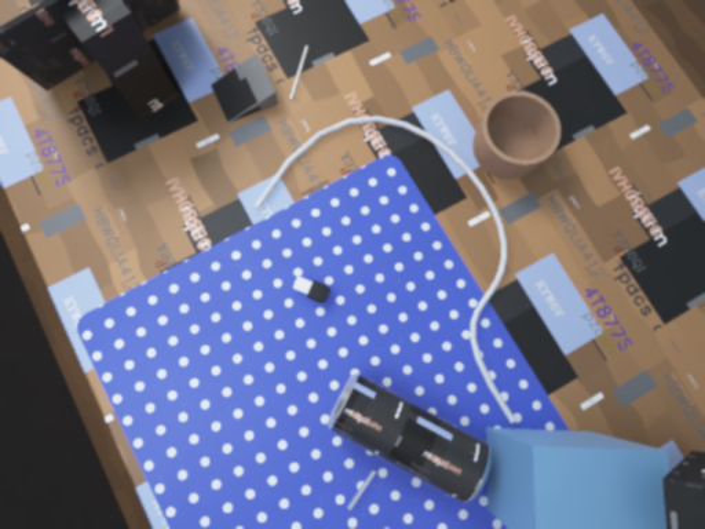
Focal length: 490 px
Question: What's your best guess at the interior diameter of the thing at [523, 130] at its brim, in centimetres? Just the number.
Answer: 6.6

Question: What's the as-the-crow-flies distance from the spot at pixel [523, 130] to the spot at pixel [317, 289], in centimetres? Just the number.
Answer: 26.9

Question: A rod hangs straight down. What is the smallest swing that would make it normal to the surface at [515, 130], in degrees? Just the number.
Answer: 0

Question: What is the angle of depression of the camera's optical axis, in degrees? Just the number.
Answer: 78

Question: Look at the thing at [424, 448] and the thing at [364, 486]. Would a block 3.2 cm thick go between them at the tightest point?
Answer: No.

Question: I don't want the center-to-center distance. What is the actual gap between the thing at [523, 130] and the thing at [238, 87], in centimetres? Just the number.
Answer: 20.3

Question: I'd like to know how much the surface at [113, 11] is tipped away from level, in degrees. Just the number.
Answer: 1

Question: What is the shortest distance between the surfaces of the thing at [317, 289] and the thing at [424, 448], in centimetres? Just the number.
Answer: 7.2

